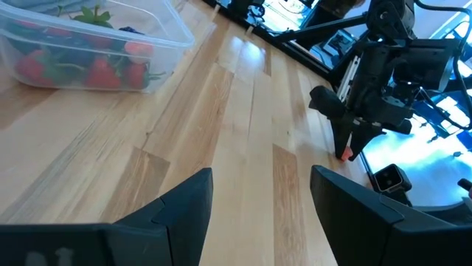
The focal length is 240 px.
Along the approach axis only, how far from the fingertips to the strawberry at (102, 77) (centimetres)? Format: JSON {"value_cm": 15.2}
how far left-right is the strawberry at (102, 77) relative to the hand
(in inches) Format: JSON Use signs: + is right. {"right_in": -5.9}
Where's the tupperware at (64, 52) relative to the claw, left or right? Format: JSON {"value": "left"}
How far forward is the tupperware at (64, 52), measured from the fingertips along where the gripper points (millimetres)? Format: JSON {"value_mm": 116}
